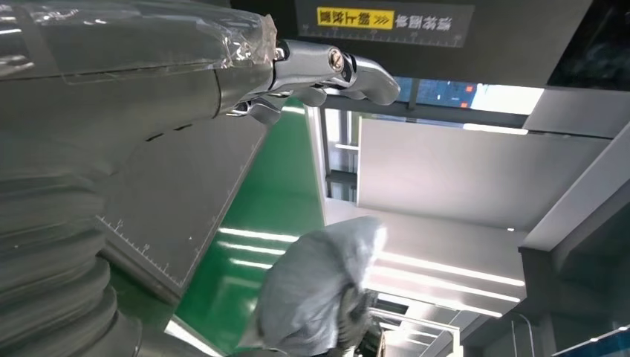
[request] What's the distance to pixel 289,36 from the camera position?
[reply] 43.9 centimeters
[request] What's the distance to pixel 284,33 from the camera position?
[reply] 43.9 centimeters
